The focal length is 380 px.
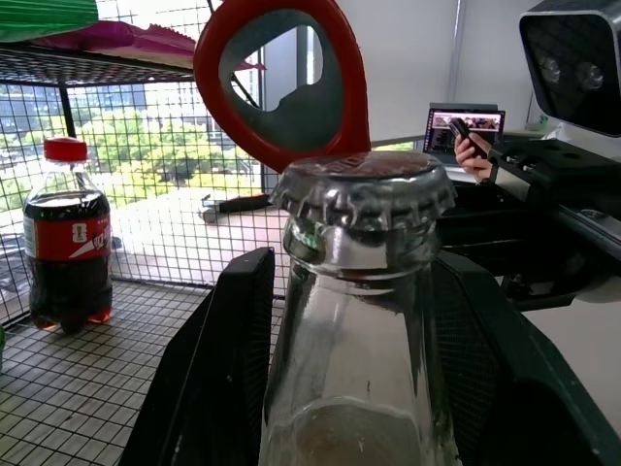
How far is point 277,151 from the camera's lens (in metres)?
0.094

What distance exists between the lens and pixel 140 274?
41.3cm

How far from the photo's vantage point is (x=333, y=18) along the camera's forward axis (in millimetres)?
78

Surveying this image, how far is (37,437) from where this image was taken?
0.703 feet

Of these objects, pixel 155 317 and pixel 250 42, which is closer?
pixel 250 42

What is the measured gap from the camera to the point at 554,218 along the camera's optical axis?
12.3 centimetres

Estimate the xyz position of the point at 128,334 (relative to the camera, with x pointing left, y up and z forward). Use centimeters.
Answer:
(15.4, -8.4, 31.5)

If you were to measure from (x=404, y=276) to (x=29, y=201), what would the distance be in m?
0.313

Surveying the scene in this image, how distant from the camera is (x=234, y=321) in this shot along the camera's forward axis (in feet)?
0.235

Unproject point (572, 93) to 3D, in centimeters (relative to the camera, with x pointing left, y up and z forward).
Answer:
(-8.1, 4.4, 12.0)

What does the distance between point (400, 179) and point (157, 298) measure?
35.1 centimetres

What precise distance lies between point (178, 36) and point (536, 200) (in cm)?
21.3

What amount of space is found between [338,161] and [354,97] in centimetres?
1.5

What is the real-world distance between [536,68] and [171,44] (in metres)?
0.177

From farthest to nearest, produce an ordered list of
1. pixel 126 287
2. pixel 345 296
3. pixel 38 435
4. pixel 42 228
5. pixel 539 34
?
pixel 126 287 → pixel 42 228 → pixel 38 435 → pixel 539 34 → pixel 345 296

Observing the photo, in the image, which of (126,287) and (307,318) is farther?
(126,287)

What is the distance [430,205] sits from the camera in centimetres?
7.2

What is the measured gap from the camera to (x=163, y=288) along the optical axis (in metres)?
0.390

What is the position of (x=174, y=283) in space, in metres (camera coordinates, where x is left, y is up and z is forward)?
(0.145, -0.052, 0.397)

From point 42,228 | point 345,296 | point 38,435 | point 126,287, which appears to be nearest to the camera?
point 345,296

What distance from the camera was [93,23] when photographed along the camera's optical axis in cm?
15.4

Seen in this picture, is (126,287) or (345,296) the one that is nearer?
(345,296)
